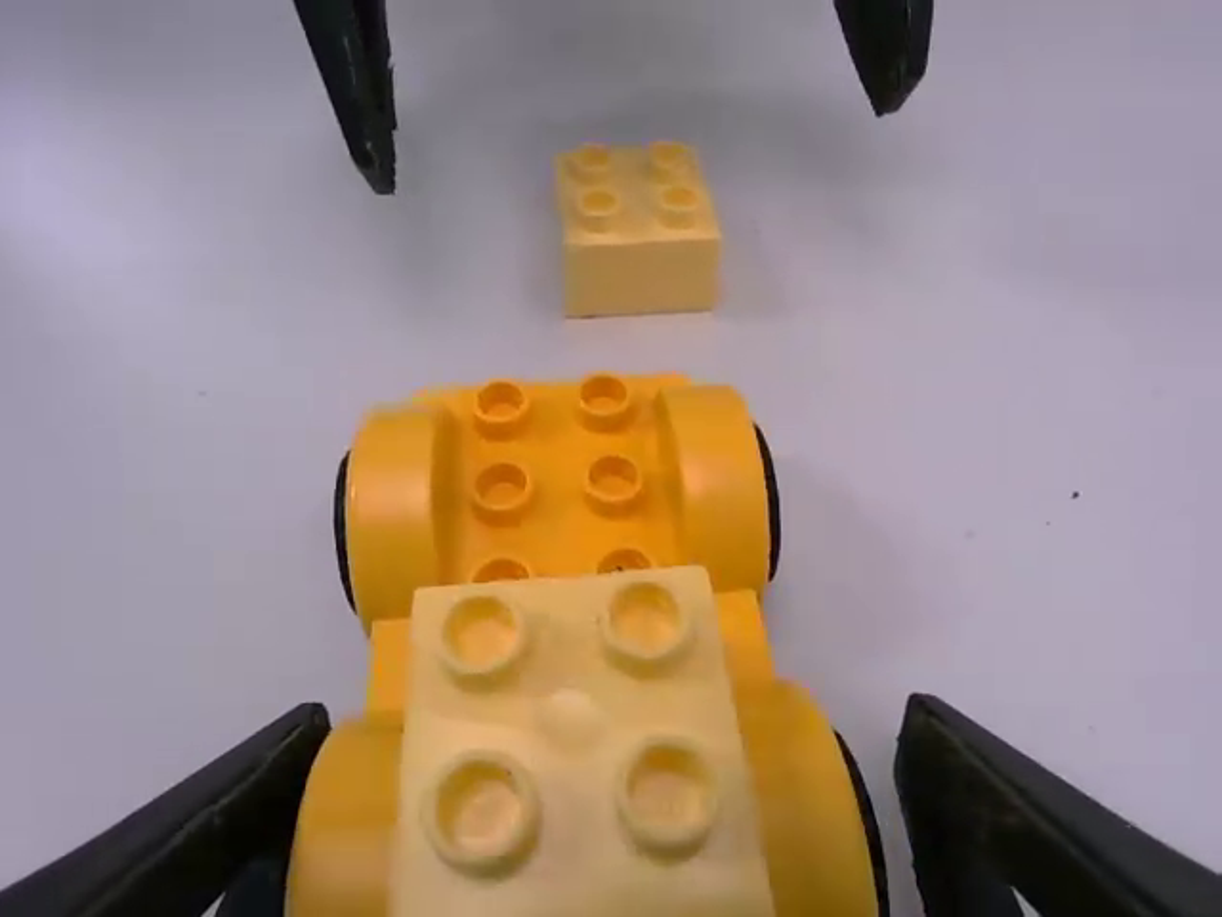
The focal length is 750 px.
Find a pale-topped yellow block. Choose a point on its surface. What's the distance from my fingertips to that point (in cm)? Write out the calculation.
Where the fingertips would meet: at (618, 742), depth ≈ 9.5 cm
Pale-topped yellow block: at (579, 778), depth ≈ 6.5 cm
Forward = object depth - fingertip depth = 6.5 - 9.5 = -3.0 cm
Right of the fingertips ≈ -0.4 cm
Down from the fingertips ≈ -0.8 cm
Total distance = √(forward² + right² + down²) = √((-3.0)² + (-0.4)² + (-0.8)²) = 3.1 cm
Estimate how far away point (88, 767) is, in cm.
10.6
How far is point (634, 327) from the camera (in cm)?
16.2
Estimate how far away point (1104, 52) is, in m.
0.24
